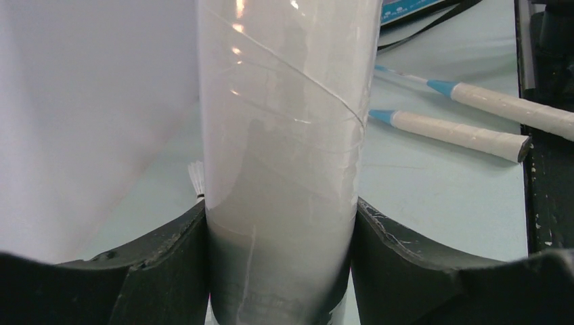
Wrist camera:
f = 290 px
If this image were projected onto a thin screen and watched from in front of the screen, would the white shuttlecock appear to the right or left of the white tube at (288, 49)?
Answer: left
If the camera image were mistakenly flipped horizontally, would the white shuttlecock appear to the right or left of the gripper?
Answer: right
